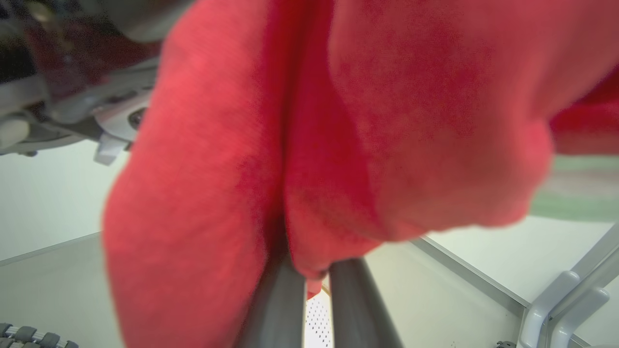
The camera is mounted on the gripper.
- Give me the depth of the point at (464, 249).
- around 29.9 inches
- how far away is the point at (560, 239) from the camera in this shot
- around 22.8 inches
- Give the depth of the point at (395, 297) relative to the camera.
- around 27.4 inches
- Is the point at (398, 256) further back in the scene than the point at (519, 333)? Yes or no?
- yes
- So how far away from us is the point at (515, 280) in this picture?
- around 26.4 inches
